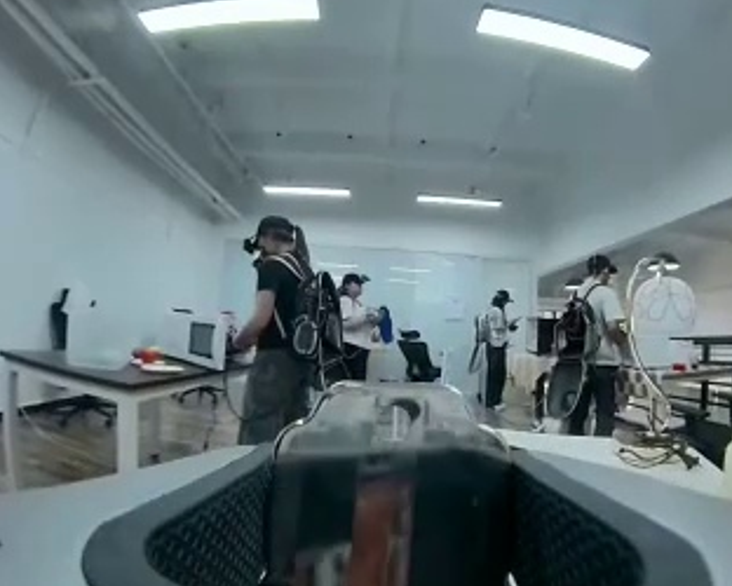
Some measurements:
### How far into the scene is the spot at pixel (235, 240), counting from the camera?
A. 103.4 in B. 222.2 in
B.

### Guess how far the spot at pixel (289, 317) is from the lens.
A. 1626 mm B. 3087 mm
A.

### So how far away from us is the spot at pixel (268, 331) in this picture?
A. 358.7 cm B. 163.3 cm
B.

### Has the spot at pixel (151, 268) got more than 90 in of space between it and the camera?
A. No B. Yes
B.

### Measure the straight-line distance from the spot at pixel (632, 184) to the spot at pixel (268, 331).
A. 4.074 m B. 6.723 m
A.

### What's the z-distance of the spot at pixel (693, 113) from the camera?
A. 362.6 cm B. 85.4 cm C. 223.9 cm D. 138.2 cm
C.

